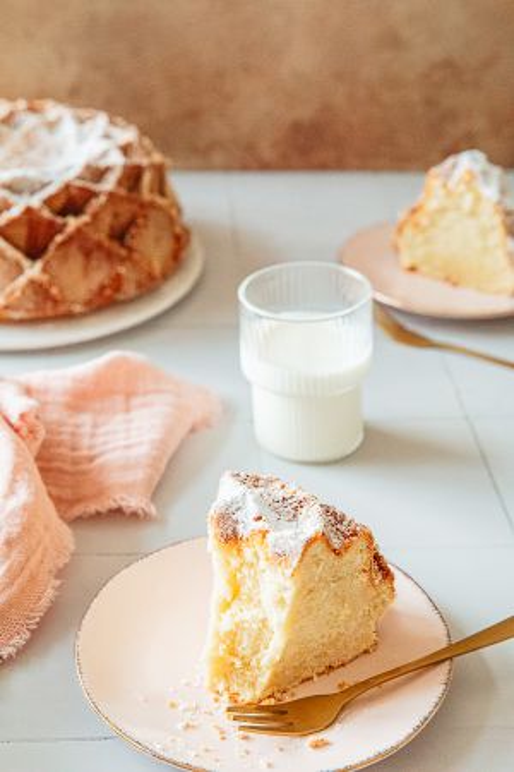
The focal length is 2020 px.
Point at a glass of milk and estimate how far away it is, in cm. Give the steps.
Pixel: (307, 357)
Endpoints: (302, 263), (310, 460)
Size in pixels = √((310 - 302)² + (460 - 263)²) = 197 px
True size ≈ 10.8 cm
Depth = focal length × true size / size in pixels = 2020 × 10.8 / 197 = 110.7 cm
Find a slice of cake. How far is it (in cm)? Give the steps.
Pixel: (286, 587)
Endpoints: (281, 692), (290, 486)
Size in pixels = √((290 - 281)² + (692 - 486)²) = 206 px
True size ≈ 9.4 cm
Depth = focal length × true size / size in pixels = 2020 × 9.4 / 206 = 92.2 cm
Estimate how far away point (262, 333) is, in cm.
109.5
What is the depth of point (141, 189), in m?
1.281
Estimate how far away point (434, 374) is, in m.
1.215
